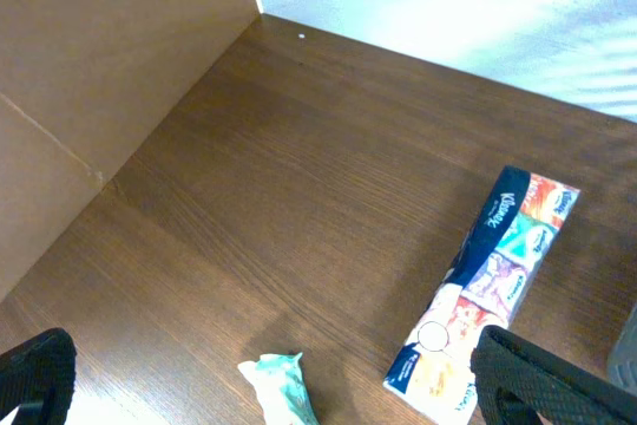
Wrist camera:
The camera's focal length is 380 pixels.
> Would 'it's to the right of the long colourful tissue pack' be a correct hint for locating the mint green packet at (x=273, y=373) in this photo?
No
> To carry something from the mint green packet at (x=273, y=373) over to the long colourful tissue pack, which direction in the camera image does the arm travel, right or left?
Right
